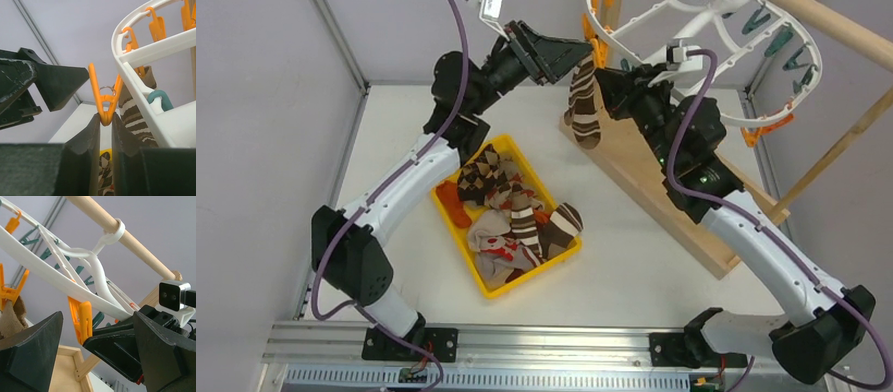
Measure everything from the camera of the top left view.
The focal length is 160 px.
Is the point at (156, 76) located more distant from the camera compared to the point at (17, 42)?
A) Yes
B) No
B
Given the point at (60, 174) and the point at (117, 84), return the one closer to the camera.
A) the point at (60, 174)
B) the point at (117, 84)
A
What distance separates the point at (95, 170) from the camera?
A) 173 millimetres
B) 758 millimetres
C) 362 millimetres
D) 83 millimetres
D
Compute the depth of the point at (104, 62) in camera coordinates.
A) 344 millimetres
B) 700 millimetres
B
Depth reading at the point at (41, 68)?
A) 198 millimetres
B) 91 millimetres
A
